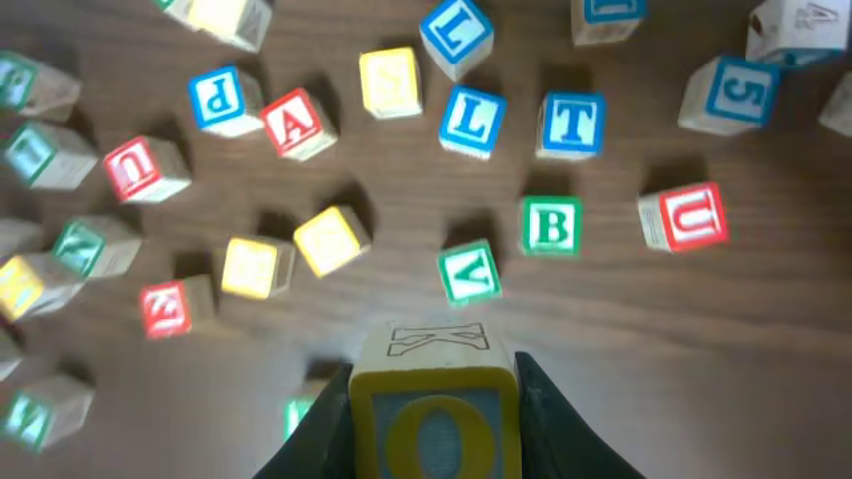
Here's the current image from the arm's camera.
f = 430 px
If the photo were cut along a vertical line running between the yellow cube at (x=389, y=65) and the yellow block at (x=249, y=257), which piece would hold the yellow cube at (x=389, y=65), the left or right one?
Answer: right
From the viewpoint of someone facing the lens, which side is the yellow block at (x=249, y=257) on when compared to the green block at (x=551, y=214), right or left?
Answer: right
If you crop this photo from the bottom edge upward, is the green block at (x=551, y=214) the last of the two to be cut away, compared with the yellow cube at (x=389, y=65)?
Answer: no
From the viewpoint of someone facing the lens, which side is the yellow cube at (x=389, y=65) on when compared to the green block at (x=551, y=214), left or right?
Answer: right
